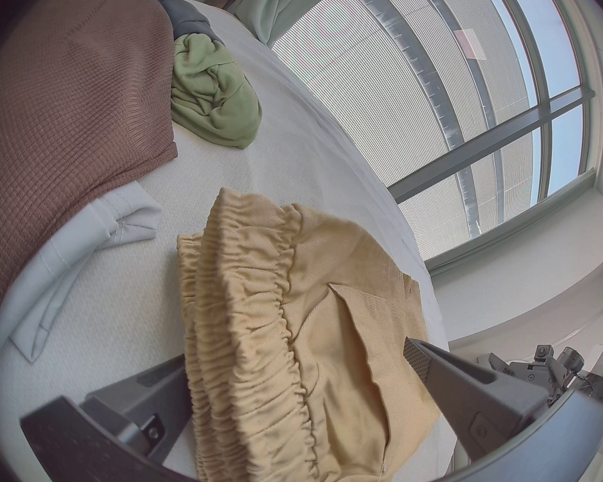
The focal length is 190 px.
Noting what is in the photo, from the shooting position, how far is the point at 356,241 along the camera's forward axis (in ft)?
0.396

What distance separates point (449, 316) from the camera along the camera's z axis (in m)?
1.436

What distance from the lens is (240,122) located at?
135mm

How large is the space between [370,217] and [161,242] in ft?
1.194

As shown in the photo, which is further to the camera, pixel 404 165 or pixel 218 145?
pixel 404 165

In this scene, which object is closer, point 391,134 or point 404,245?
point 404,245

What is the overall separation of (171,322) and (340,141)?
0.671 m

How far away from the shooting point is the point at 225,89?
12.3 cm

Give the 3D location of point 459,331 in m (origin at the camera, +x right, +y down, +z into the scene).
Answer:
(1.526, 0.863, 1.306)

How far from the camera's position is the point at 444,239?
5.001ft

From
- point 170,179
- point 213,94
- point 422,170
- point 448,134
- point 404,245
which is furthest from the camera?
point 422,170

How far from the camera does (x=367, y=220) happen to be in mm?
342

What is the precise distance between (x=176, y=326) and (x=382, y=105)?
131.3 cm

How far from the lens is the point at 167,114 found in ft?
0.304

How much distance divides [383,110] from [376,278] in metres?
1.206

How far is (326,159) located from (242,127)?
21.0cm

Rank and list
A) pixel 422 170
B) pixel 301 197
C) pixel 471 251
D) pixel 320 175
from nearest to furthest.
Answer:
pixel 301 197
pixel 320 175
pixel 422 170
pixel 471 251

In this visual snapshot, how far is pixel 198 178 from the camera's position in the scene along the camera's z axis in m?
0.109

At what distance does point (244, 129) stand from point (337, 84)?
1082 millimetres

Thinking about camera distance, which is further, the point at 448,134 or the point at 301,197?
the point at 448,134

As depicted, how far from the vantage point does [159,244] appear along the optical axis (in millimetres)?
76

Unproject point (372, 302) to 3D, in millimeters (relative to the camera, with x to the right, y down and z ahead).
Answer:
(69, 59, 166)

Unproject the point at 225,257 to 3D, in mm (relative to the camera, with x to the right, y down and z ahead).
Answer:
(-23, 5, 54)
